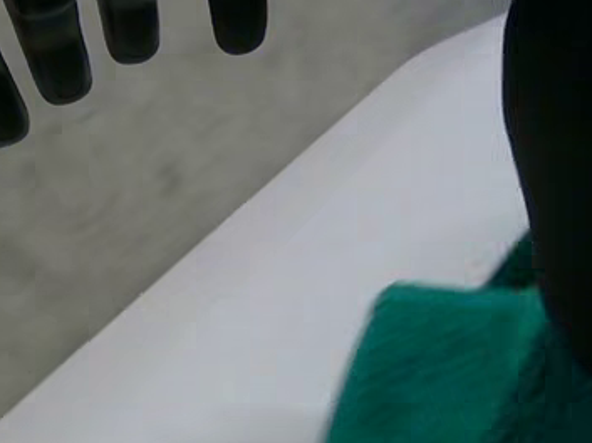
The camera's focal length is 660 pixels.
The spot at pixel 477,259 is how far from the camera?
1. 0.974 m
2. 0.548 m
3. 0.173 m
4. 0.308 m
4
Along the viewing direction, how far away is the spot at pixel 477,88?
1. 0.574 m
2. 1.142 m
1
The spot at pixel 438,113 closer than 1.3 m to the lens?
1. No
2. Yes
2
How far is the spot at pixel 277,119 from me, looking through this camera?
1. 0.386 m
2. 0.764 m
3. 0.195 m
2
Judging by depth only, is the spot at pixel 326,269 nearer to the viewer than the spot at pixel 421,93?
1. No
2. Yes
2
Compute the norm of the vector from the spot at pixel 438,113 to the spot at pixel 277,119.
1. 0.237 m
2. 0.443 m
1
